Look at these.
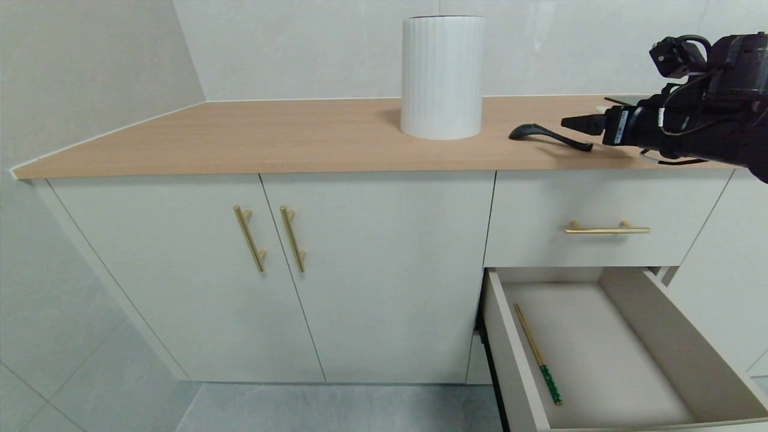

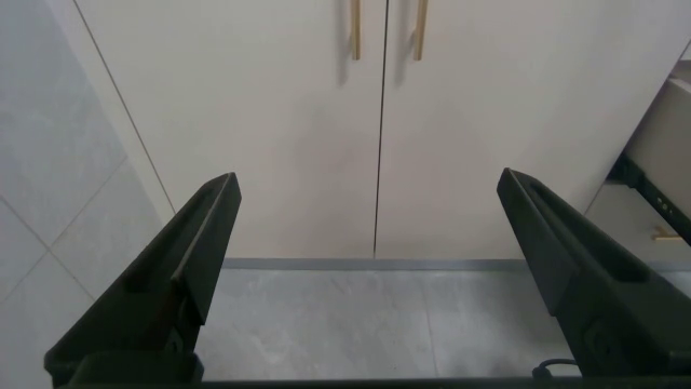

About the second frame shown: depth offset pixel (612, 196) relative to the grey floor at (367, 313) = -17.6 centimetres
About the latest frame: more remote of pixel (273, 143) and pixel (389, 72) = Pixel (273, 143)
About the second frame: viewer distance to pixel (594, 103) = 54.2 centimetres
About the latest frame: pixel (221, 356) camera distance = 76.6 centimetres
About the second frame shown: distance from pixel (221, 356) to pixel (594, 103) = 85.2 centimetres
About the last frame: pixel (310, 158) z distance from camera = 63.2 centimetres
